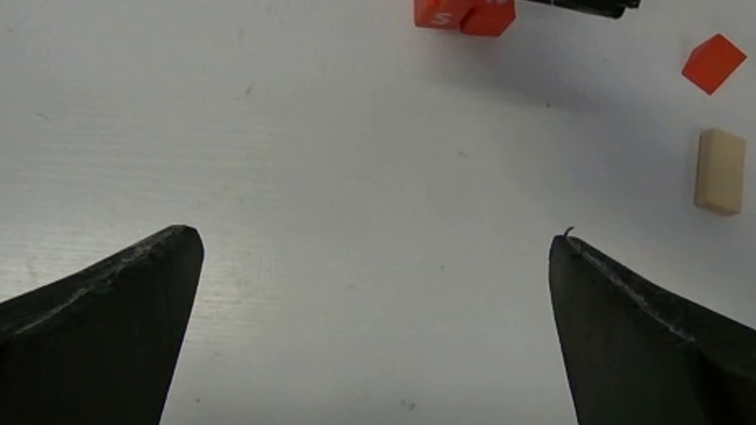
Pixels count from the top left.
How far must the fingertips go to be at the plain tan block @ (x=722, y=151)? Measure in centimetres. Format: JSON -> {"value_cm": 40.3}
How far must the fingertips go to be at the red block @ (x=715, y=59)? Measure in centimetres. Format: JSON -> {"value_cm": 42.7}
